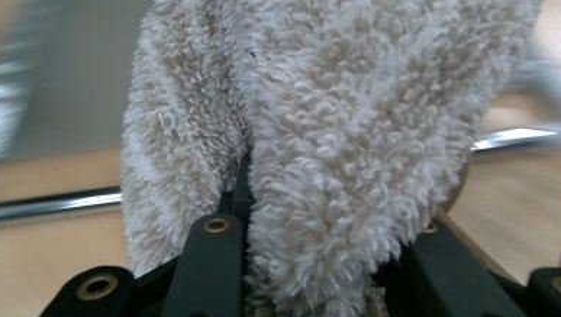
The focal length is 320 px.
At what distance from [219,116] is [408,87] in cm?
5.3

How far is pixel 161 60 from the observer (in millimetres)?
100

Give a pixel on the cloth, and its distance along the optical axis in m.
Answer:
[318,130], 0.074 m

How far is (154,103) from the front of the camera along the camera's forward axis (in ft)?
0.33

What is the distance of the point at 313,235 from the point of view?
0.222 feet

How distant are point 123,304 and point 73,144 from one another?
122 mm

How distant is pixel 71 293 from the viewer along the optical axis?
2.13 inches

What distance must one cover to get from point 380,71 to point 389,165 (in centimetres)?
2.2

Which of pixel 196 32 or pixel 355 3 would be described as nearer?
pixel 355 3

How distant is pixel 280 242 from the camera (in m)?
0.07

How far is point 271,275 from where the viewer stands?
0.223 ft

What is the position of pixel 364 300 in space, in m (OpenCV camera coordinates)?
(0.018, 0.031, 0.069)

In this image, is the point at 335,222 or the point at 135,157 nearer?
the point at 335,222

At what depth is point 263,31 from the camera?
0.282ft

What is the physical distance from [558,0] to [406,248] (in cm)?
19.5

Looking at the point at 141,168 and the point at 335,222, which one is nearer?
the point at 335,222

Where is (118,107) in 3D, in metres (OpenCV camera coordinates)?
(-0.081, -0.025, 0.155)

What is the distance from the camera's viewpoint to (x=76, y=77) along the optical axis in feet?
0.55
